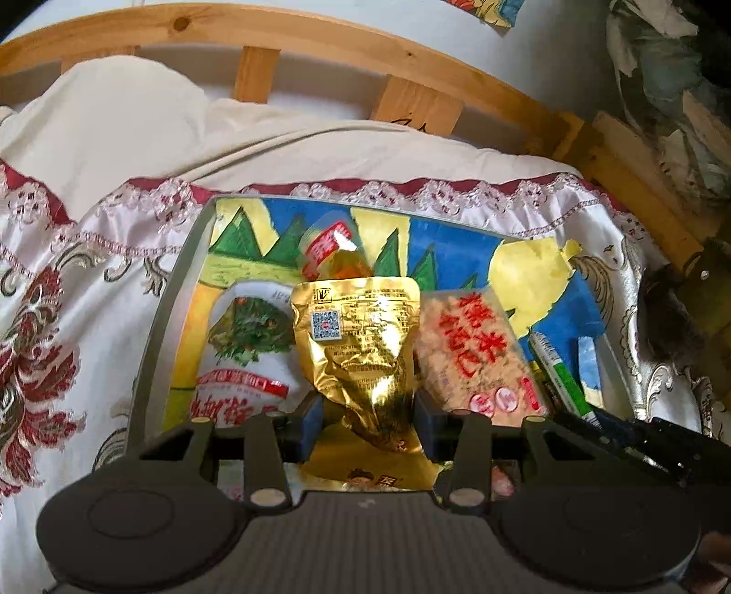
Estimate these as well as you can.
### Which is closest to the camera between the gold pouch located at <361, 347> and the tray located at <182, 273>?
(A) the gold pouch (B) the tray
A

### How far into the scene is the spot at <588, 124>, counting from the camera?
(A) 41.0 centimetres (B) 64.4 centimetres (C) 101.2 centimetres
A

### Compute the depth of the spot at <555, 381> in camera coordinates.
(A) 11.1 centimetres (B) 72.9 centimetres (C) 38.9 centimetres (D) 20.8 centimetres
D

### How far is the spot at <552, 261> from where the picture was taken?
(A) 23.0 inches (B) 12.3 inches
B

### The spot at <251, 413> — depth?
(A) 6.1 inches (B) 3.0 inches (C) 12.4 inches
A

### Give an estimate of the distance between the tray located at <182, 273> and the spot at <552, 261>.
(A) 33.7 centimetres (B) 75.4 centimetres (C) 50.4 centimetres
A

